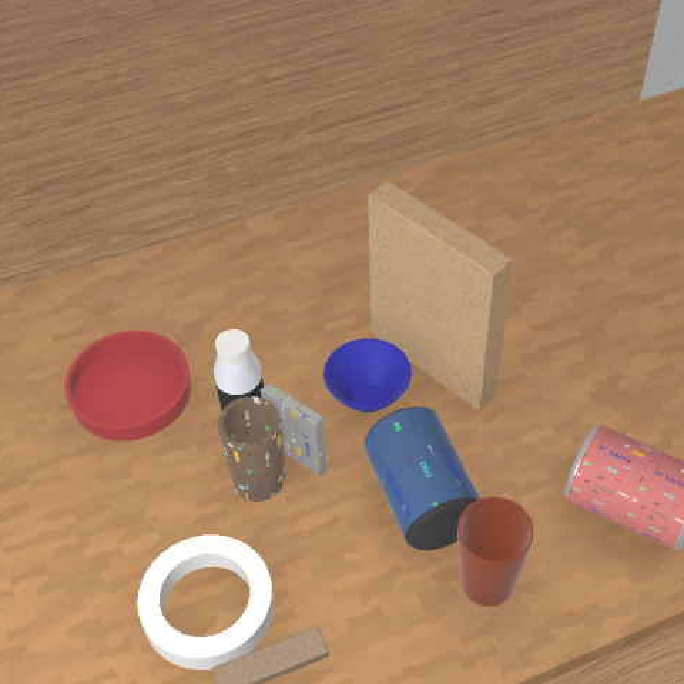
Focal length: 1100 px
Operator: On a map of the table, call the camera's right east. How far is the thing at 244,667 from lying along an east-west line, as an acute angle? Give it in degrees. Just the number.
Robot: 21
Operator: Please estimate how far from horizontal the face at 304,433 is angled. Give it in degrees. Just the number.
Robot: 90
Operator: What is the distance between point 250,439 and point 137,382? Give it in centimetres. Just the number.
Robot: 15.3
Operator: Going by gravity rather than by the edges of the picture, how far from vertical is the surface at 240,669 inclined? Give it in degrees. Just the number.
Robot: 90
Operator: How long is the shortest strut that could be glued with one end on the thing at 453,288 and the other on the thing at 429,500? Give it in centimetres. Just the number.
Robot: 5.5
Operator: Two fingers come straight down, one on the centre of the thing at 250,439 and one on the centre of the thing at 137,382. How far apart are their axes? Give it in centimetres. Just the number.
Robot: 16.8
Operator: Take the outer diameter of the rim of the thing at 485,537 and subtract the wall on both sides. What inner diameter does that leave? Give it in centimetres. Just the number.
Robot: 5.7
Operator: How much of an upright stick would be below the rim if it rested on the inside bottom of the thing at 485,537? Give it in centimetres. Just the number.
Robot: 8.8
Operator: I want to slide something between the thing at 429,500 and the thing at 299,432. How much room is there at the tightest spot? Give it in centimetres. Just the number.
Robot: 3.4
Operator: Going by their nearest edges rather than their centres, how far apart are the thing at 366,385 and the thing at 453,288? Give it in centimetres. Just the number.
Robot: 2.1
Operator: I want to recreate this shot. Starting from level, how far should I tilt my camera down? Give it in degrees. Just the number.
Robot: 51
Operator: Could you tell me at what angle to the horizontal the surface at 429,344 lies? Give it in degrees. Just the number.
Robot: 90
